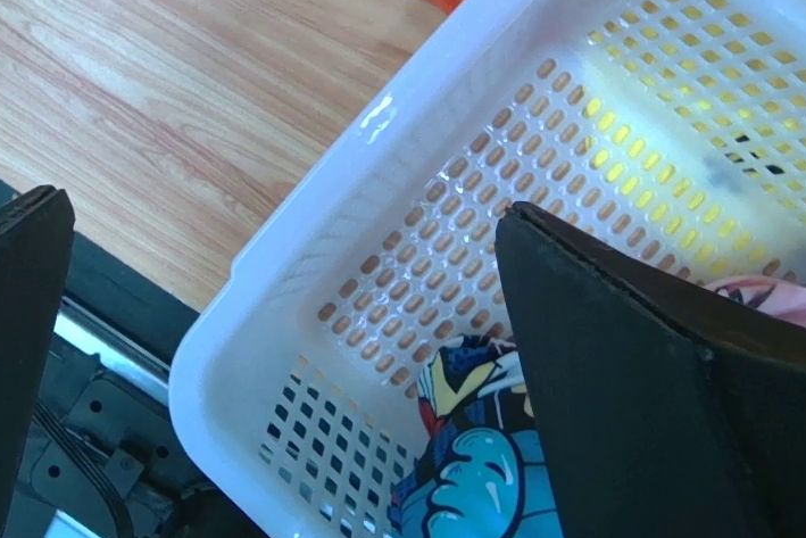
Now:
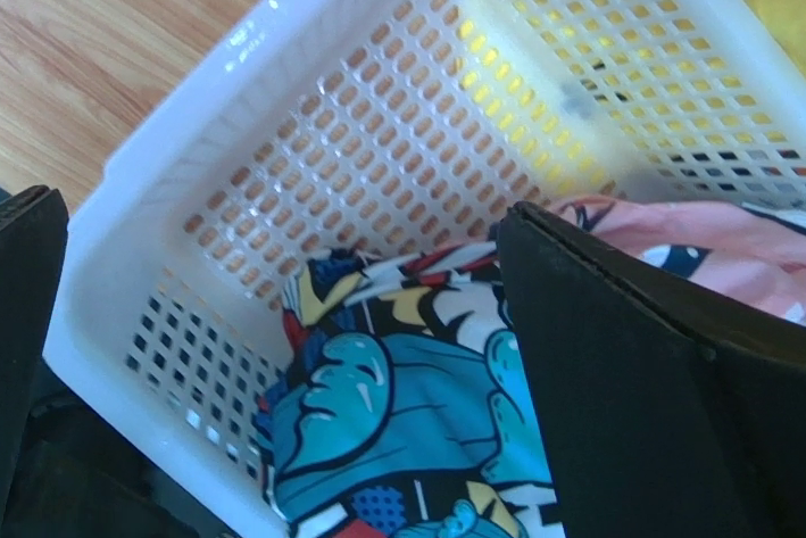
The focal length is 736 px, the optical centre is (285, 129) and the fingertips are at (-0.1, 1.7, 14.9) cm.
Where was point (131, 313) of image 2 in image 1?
[265, 402]
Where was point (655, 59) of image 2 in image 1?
[804, 131]
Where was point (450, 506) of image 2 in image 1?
out of view
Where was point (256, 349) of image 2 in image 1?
[393, 438]
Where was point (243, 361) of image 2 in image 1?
[379, 450]
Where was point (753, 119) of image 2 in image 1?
out of view
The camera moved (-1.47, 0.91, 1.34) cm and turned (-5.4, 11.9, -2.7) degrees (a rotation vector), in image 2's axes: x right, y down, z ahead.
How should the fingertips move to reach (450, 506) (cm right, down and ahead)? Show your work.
In image 1: out of view, so can't triangulate
Depth ~ 23.3 cm
Right of the camera = (x - centre x) * depth / focal length = (450 - 285) * 23.3 / 736 = 5.2 cm
Down from the camera = (y - centre y) * depth / focal length = (506 - 129) * 23.3 / 736 = 11.9 cm
Offset = (right, down, depth) - fingertips = (5.2, 11.9, 23.3) - (-0.1, 1.7, 14.9) = (5.3, 10.2, 8.4) cm
Would the fingertips close on that exact spot? no
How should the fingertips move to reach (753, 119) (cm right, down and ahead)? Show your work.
In image 1: out of view, so can't triangulate
Depth ~ 29.3 cm
Right of the camera ~ 18.9 cm
Down from the camera ~ -0.4 cm
Offset = (right, down, depth) - fingertips = (18.9, -0.4, 29.3) - (-0.1, 1.7, 14.9) = (19.0, -2.1, 14.4) cm
Would the fingertips close on that exact spot? no
